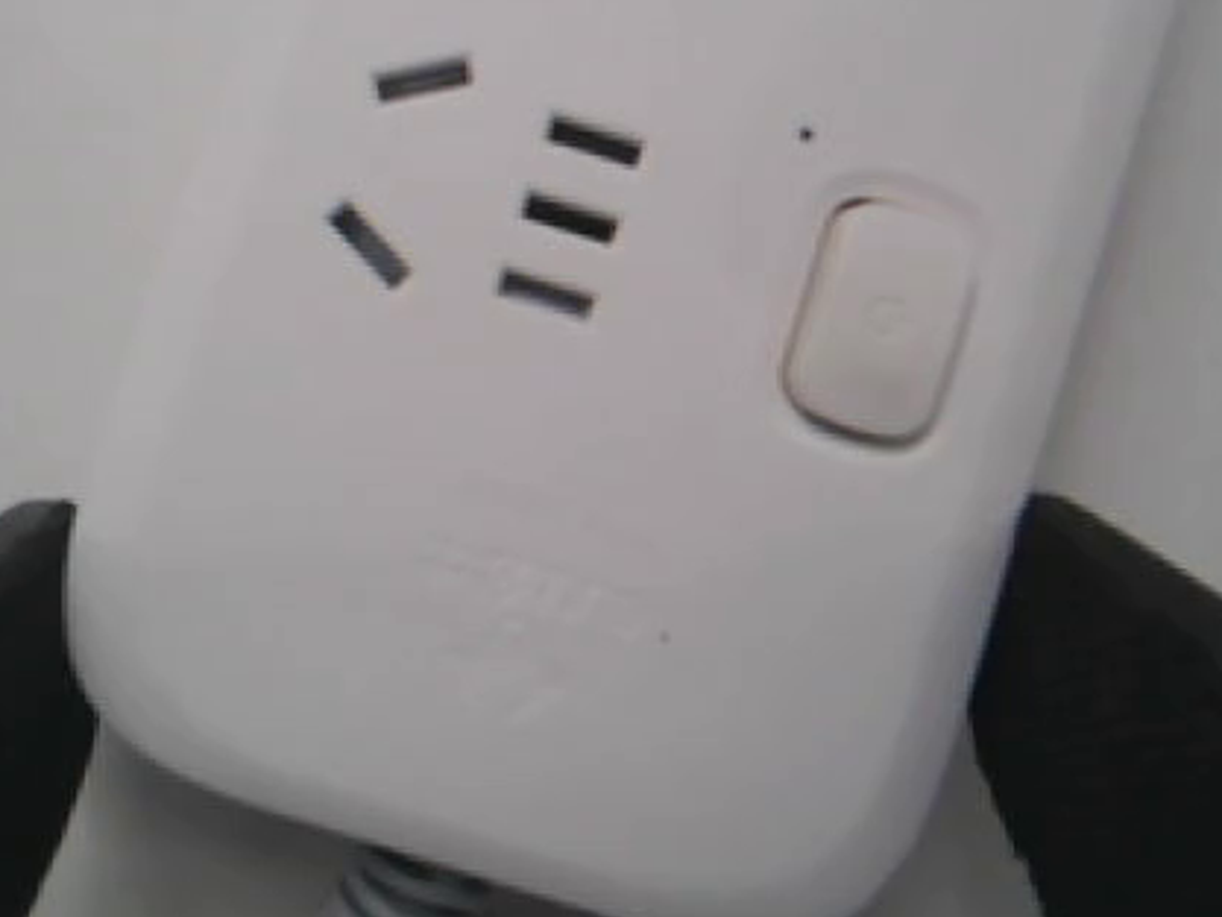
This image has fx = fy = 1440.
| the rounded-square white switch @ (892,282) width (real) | 1.2 cm |
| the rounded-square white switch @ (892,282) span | 1.8 cm |
